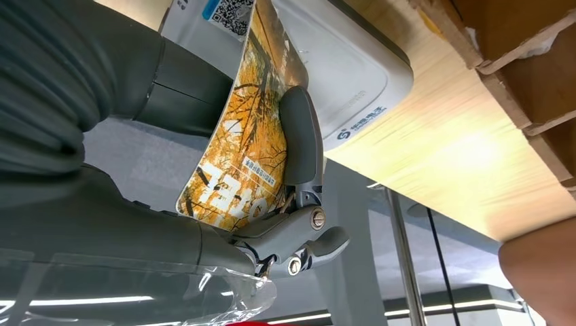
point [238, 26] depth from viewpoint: 13.6 cm.
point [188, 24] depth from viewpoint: 13.4 cm.
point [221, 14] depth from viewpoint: 13.1 cm.
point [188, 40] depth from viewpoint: 14.0 cm.
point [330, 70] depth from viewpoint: 15.6 cm.
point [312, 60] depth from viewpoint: 15.0 cm.
